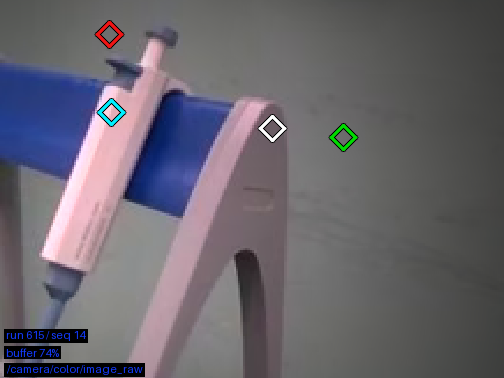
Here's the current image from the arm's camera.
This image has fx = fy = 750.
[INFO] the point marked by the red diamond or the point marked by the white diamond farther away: The point marked by the red diamond
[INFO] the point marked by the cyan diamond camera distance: 41.9 centimeters
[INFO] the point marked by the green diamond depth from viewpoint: 81.2 centimeters
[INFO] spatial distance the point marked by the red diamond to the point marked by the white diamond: 73.1 centimeters
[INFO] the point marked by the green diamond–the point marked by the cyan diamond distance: 43.0 centimeters
